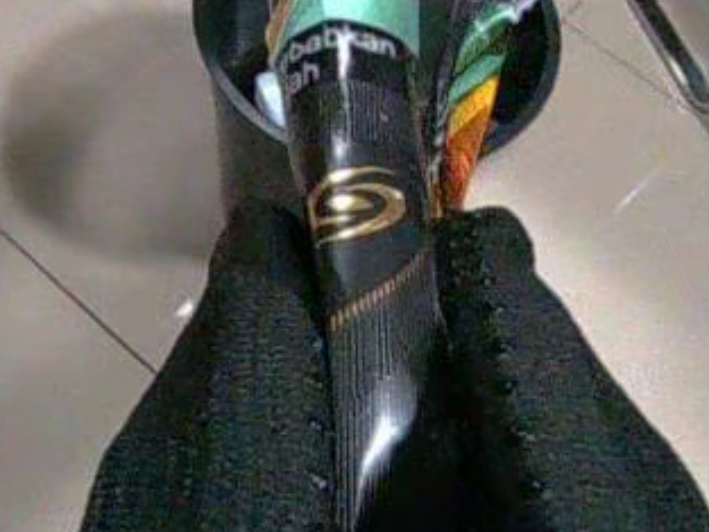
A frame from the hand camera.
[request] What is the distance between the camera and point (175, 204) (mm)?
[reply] 816 mm
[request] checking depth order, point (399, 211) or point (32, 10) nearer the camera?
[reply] point (399, 211)
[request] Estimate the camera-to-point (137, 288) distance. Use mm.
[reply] 786 mm
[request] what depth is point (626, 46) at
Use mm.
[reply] 939 mm
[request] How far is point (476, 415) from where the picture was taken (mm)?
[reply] 69 mm
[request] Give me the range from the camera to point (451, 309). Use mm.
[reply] 79 mm
